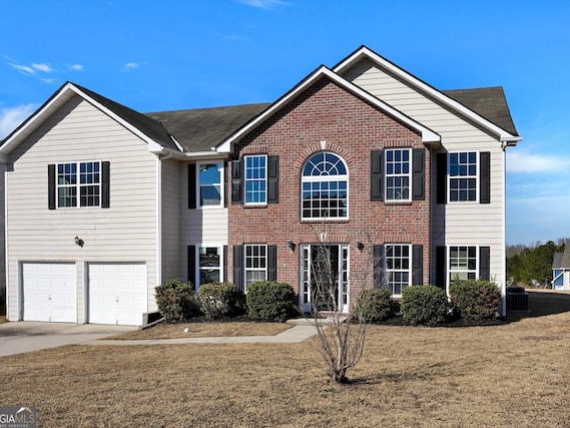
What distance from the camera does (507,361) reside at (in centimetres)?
1032

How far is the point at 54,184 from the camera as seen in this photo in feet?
64.1

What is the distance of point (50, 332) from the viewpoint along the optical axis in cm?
1752

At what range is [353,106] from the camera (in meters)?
17.4

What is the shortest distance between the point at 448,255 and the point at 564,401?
961 centimetres

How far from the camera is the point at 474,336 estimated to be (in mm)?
13455

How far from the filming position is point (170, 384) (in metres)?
9.02

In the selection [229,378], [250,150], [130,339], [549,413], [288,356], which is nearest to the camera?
[549,413]

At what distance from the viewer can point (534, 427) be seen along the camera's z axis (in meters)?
6.67

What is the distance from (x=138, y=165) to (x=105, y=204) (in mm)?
1778

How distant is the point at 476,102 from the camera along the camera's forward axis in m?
19.4

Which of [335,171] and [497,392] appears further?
[335,171]

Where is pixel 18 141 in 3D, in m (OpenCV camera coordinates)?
(-9.41, -2.55, 19.79)

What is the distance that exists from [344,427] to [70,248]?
15.1m

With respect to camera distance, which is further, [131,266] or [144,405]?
[131,266]

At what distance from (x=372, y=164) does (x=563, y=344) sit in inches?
293

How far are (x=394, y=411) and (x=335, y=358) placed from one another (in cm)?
208

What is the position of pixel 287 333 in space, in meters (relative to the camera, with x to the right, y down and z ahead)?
(0.05, 3.15, 14.72)

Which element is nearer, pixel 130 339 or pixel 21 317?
pixel 130 339

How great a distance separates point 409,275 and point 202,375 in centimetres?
882

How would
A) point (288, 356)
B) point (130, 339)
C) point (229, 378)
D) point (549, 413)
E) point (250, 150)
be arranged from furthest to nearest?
point (250, 150)
point (130, 339)
point (288, 356)
point (229, 378)
point (549, 413)

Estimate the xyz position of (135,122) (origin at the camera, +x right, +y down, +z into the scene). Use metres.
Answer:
(-5.12, -3.13, 19.16)

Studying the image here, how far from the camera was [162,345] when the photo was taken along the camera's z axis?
13.7 meters
